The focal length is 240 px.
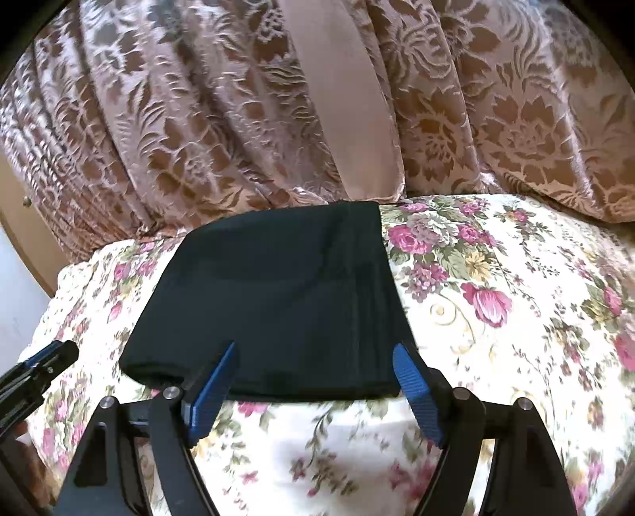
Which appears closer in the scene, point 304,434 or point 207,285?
point 304,434

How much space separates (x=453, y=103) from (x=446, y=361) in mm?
355

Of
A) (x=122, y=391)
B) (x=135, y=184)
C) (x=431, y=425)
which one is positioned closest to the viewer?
(x=431, y=425)

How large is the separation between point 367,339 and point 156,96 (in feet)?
1.583

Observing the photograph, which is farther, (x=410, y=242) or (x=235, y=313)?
(x=410, y=242)

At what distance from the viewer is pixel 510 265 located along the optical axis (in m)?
0.245

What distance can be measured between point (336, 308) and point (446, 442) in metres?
0.140

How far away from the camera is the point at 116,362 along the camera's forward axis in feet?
0.849

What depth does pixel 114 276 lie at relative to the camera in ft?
1.438

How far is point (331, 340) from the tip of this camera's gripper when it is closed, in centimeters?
4.4

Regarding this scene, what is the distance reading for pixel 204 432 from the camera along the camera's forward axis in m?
0.064

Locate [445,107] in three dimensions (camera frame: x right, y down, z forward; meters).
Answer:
(0.196, -0.255, 0.263)

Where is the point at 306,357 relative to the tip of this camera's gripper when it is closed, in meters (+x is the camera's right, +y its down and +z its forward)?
(-0.008, 0.021, 0.037)

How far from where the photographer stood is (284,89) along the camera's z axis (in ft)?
1.041

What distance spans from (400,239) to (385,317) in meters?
0.174

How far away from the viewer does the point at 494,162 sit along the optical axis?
0.335 metres

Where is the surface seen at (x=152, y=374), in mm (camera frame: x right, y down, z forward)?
(-156, 93, 181)

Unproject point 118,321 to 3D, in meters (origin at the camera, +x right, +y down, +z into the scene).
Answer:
(-0.353, 0.081, 0.326)

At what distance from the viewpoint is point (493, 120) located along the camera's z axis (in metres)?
0.263

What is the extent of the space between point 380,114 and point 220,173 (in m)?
0.285

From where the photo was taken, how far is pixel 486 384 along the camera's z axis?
0.163 meters

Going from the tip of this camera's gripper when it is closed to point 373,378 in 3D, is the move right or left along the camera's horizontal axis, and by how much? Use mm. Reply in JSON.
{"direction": "right", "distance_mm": 37}

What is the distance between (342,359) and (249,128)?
0.345 metres

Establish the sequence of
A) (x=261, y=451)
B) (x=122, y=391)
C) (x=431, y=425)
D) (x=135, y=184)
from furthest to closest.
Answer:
(x=135, y=184), (x=122, y=391), (x=261, y=451), (x=431, y=425)

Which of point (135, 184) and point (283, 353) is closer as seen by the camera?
point (283, 353)

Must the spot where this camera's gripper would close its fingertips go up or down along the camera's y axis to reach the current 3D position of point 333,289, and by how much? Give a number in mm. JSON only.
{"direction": "up", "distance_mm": 25}

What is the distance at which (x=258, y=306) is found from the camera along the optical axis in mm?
205
